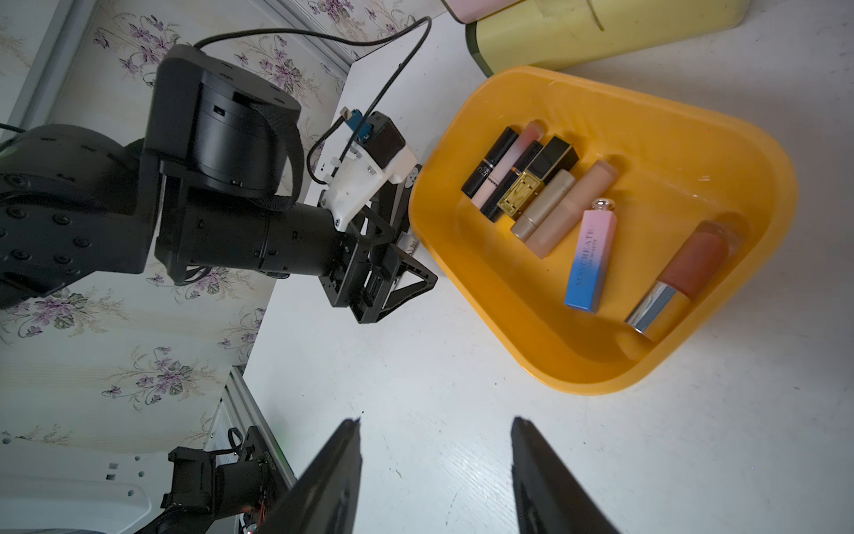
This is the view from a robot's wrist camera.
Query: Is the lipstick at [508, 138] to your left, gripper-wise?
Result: No
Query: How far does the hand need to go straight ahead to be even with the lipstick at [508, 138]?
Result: Approximately 10.3 inches.
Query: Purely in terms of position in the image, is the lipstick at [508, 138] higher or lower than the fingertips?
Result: Higher.
